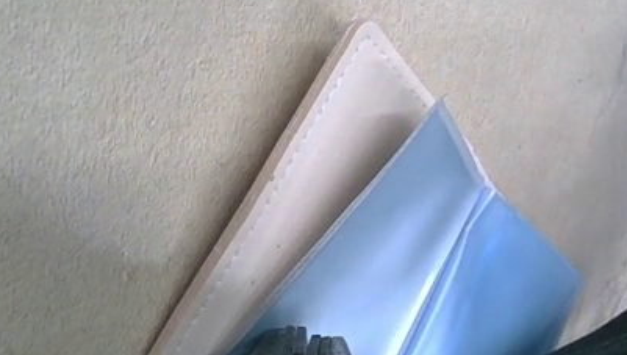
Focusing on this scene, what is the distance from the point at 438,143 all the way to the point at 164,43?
7.9 centimetres

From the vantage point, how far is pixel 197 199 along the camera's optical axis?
0.435ft

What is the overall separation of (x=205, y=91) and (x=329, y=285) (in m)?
0.055

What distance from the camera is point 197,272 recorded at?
135 millimetres

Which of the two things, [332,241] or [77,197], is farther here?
[332,241]

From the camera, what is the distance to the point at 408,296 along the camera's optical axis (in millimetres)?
180

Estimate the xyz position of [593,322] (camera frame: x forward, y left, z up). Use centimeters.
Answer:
(28.2, -12.2, -6.3)

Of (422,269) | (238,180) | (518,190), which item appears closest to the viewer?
(238,180)

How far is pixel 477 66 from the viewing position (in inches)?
7.52

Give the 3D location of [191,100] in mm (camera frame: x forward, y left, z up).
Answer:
(129, 23, 14)

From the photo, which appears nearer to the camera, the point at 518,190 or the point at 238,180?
the point at 238,180

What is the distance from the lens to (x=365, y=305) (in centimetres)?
16.9

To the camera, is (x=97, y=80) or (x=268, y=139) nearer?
(x=97, y=80)

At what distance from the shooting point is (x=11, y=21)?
4.16 inches

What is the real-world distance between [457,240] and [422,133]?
0.037 meters

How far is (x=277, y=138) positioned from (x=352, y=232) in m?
0.031

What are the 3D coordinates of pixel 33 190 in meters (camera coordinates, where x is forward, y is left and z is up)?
(0.111, 0.045, -0.002)

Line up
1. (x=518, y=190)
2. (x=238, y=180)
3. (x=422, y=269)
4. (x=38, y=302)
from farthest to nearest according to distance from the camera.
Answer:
(x=518, y=190) > (x=422, y=269) > (x=238, y=180) > (x=38, y=302)

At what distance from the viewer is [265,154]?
14.3 centimetres

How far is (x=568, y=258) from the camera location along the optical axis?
0.251m

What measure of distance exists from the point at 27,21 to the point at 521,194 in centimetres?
16.2

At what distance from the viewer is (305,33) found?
146 millimetres
